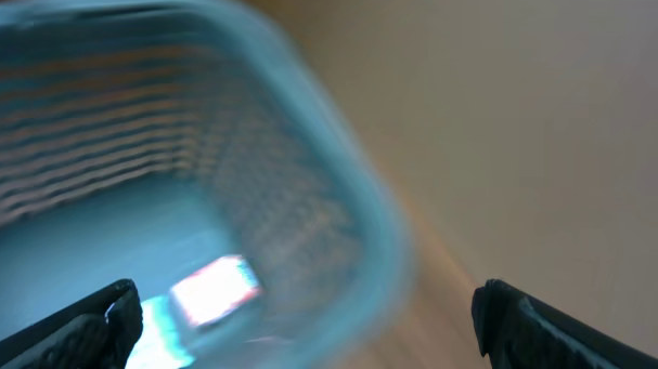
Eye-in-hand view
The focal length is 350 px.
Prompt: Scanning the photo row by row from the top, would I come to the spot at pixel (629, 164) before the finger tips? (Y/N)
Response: Y

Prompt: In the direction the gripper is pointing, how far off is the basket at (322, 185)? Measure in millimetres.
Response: roughly 186 millimetres

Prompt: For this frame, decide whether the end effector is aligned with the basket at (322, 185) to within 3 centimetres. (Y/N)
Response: N

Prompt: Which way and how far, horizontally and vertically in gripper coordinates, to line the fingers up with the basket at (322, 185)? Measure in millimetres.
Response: 8 millimetres to the right and 63 millimetres down

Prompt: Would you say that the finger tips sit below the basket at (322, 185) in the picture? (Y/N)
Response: Y

